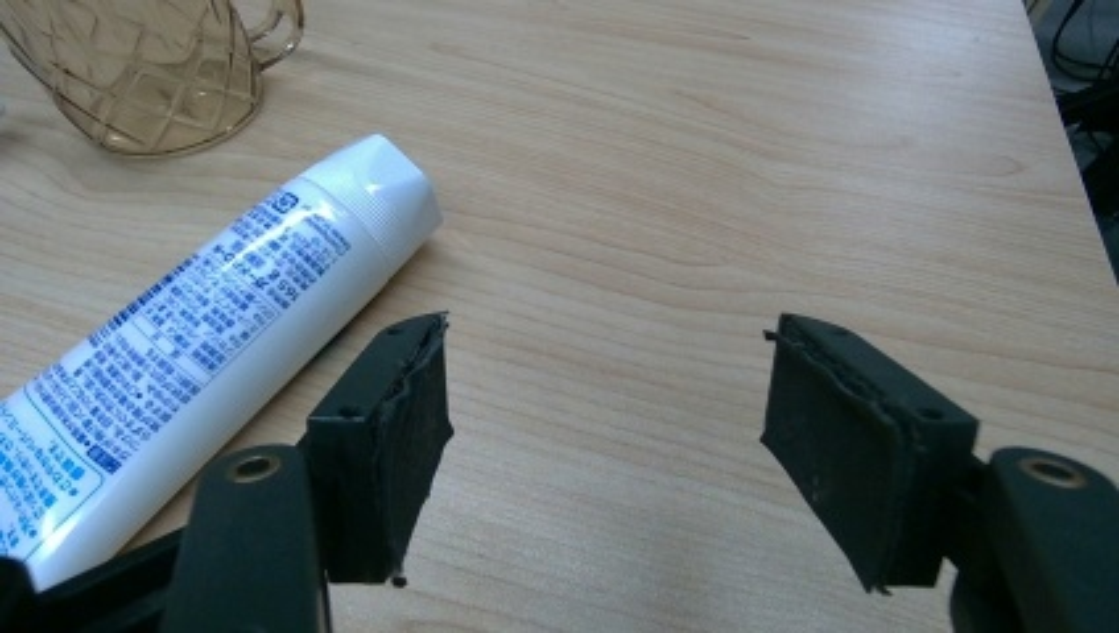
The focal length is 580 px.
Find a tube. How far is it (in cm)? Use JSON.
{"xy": [130, 412], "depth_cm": 12.8}
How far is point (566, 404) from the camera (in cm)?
15.9
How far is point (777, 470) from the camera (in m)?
0.149
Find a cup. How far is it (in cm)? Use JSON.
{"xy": [149, 67], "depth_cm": 19.5}
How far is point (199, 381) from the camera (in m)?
0.133
